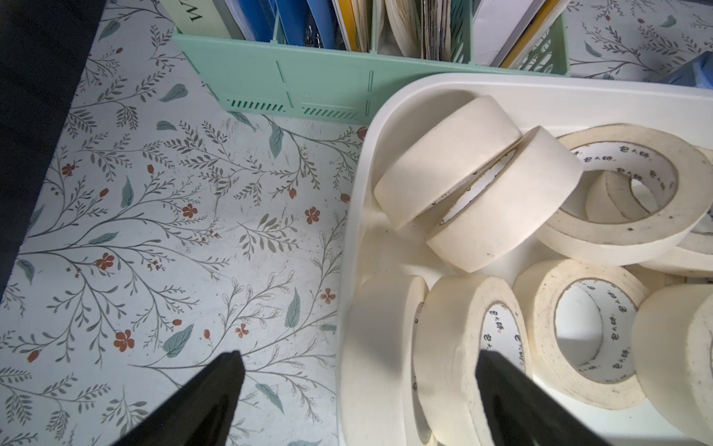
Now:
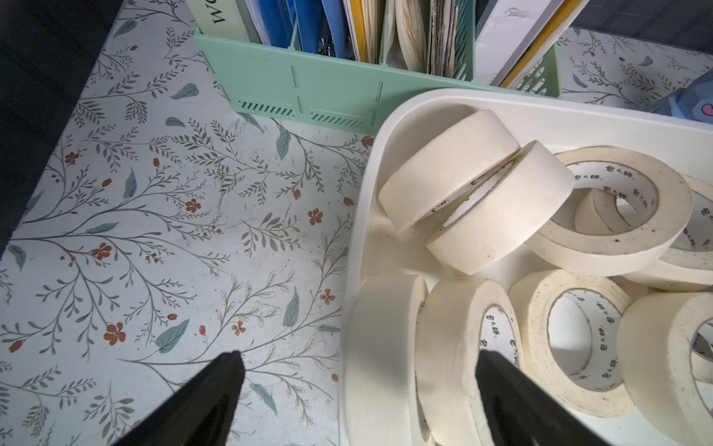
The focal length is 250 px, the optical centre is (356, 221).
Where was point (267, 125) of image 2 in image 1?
[259, 123]
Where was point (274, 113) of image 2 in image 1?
[265, 110]
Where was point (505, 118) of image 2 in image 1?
[507, 101]
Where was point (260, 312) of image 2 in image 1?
[261, 313]
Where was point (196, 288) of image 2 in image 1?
[198, 294]
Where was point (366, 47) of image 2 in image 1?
[356, 31]
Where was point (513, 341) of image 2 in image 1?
[517, 336]
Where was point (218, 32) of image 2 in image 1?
[197, 30]
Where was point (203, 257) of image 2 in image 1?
[203, 262]
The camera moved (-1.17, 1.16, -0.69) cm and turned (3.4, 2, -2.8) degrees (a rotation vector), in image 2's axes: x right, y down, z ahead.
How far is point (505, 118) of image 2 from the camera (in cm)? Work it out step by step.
Match in image 1: (507, 101)
Lens distortion: small
Without the rotation = (507, 101) rotated by (-3.4, -2, 2.8) degrees = (497, 128)
Parallax in y = 128 - 118 = 10 px
Pixels from centre = 128 - 221 = -93 px
Depth = (focal length × move down - pixels from centre × move ahead) / parallax = (250 × 1.16 - (-93) × (-0.69)) / 10 = (290 - 64.17) / 10 = 225.83 / 10 = 22.6 cm
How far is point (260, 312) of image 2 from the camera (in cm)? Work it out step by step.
Match in image 1: (261, 313)
Lens distortion: small
Without the rotation = (261, 313) rotated by (-3.4, -2, 2.8) degrees = (244, 327)
Parallax in x = 244 - 260 = -16 px
Pixels from centre = 244 - 356 = -112 px
Depth = (focal length × move right - pixels from centre × move ahead) / parallax = (250 × (-1.17) - (-112) × (-0.69)) / (-16) = (-292.5 - 77.28) / (-16) = -369.78 / (-16) = 23.1 cm
